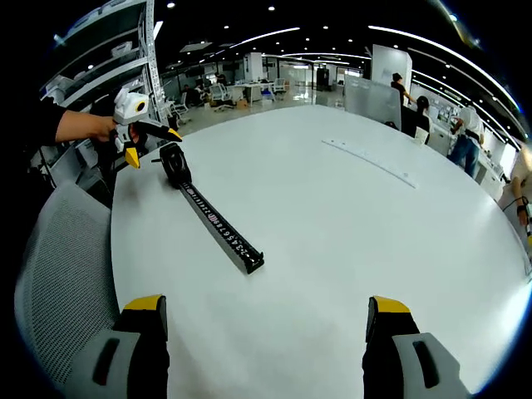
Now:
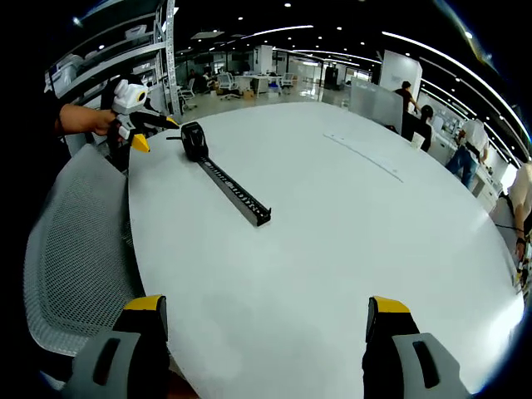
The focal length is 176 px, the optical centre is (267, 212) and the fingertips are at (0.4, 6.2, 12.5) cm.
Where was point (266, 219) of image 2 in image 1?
[258, 264]
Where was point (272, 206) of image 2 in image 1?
[265, 244]
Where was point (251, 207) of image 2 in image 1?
[239, 249]
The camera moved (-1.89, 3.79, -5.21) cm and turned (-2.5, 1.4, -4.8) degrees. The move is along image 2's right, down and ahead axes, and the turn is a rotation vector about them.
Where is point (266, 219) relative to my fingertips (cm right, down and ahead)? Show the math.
Same point in image 1: (258, 264)
Lens distortion: small
With the camera's turn undone = (258, 264) rotated by (2.5, -1.4, 4.8) degrees = (250, 255)
Shift in y = 255 - 219 = 36 px
Pixels from centre = 255 - 212 = 43 px
Depth = (focal length * move down - pixels from centre * move ahead) / shift = (176 * 3.79 - 43 * (-5.21)) / 36 = (667.04 - (-224.03)) / 36 = 891.07 / 36 = 24.8 cm
Right of the camera = (x - centre x) * depth / focal length = (266 - 267) * 24.8 / 176 = -0.1 cm
Down from the camera = (y - centre y) * depth / focal length = (219 - 212) * 24.8 / 176 = 1.0 cm
Offset = (right, down, depth) - fingertips = (-0.1, 1.0, 24.8) - (0.4, 6.2, 12.5) = (-0.5, -5.2, 12.3) cm
Between the fingers? no
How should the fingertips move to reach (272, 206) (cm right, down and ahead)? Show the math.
Same point in image 1: (265, 244)
Lens distortion: small
With the camera's turn undone = (265, 244) rotated by (2.5, -1.4, 4.8) degrees = (258, 236)
Shift in y = 236 - 206 = 30 px
Pixels from centre = 236 - 212 = 24 px
Depth = (focal length * move down - pixels from centre * move ahead) / shift = (176 * 3.79 - 24 * (-5.21)) / 30 = (667.04 - (-125.04)) / 30 = 792.08 / 30 = 26.4 cm
Right of the camera = (x - centre x) * depth / focal length = (272 - 267) * 26.4 / 176 = 0.8 cm
Down from the camera = (y - centre y) * depth / focal length = (206 - 212) * 26.4 / 176 = -0.9 cm
Offset = (right, down, depth) - fingertips = (0.8, -0.9, 26.4) - (0.4, 6.2, 12.5) = (0.4, -7.1, 13.9) cm
Between the fingers? no
